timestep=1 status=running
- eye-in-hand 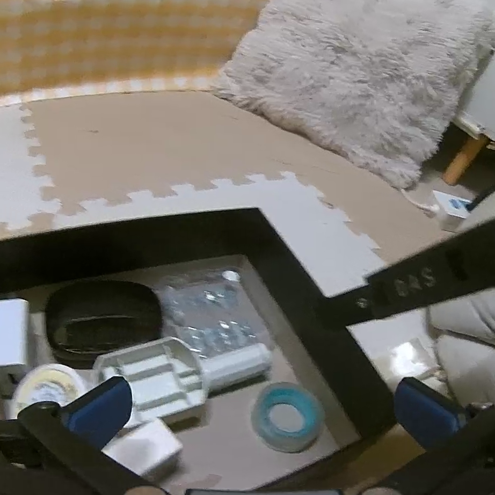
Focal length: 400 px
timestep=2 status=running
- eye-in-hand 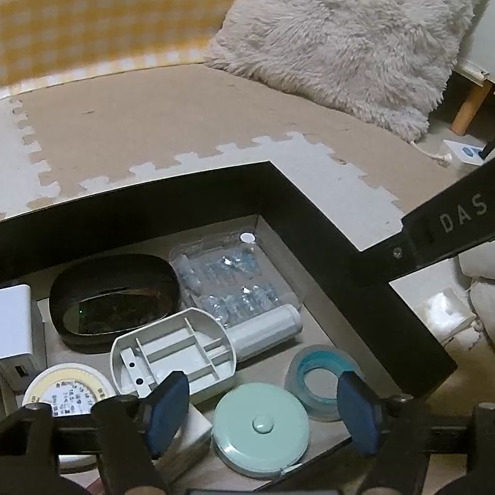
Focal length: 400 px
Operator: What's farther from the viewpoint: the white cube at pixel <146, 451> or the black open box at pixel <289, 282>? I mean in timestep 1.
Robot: black open box
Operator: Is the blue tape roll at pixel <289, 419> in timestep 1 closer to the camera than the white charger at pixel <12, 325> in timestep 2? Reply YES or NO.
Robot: NO
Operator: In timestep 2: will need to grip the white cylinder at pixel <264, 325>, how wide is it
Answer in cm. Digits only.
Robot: 1.9
